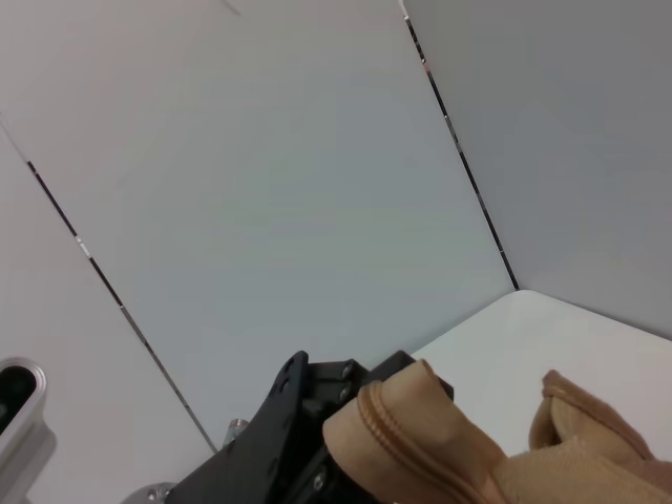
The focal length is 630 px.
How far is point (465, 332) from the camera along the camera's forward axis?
0.718 meters

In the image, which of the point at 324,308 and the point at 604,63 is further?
the point at 324,308

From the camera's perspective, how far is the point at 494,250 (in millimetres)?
741

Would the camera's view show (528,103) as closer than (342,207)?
Yes

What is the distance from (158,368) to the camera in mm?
661

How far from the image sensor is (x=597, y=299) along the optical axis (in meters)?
0.612

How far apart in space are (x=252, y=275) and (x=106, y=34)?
0.265m

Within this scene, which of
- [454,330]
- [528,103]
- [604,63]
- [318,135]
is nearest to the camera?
[604,63]

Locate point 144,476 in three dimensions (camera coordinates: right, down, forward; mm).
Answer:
(-211, 236, 680)

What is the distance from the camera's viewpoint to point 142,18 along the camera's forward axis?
1.912 ft

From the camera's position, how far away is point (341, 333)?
71.1cm

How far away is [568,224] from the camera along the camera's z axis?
0.589 meters

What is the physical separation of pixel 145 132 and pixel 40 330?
0.709 feet

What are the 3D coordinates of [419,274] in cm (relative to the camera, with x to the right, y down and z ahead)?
(8.7, 2.3, 72.2)

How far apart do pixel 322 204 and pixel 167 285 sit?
17.9 cm

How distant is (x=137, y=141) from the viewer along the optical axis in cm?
60.5

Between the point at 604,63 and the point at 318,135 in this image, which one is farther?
the point at 318,135

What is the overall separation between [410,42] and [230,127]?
0.205 m

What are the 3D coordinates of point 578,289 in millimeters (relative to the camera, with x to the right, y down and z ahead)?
(232, 35, 633)

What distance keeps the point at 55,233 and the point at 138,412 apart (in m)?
0.202

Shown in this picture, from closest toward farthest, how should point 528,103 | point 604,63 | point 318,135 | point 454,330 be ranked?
point 604,63 → point 528,103 → point 318,135 → point 454,330

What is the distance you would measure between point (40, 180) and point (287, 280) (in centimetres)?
25.5

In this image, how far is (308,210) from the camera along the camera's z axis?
2.192ft
